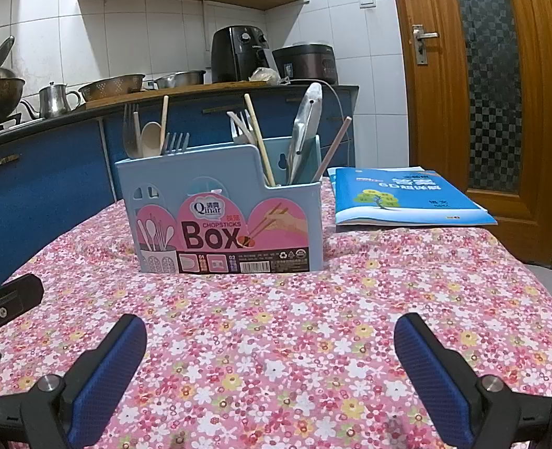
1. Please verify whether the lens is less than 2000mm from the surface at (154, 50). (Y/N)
Y
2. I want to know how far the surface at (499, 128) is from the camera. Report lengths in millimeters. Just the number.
1075
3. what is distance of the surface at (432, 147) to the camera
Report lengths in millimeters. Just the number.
1256
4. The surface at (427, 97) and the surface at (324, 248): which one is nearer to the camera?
surface at (324, 248)
